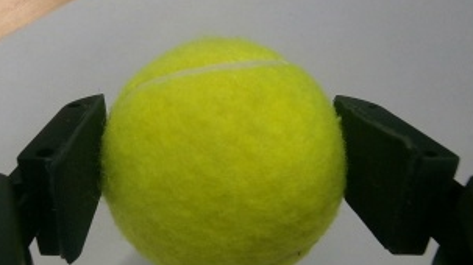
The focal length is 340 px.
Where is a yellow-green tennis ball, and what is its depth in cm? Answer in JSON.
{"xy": [225, 159], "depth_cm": 5.9}
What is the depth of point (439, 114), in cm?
23.3
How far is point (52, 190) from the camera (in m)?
0.072
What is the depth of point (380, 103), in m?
0.232
